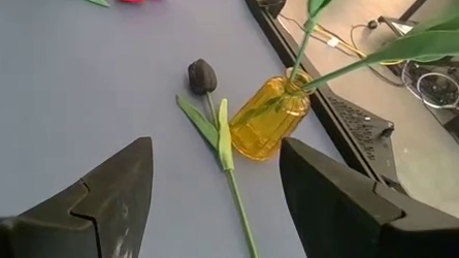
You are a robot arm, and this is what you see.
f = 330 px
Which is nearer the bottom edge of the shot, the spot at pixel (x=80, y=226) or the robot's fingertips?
the spot at pixel (x=80, y=226)
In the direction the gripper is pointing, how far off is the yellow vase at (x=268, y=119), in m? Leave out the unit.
0.237
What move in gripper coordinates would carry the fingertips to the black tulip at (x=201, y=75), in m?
right 0.006, down 0.068, forward 0.307
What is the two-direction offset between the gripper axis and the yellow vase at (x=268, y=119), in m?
right 0.077, down 0.095
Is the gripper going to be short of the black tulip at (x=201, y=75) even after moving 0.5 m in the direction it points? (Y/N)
N
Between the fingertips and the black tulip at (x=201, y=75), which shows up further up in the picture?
the black tulip at (x=201, y=75)
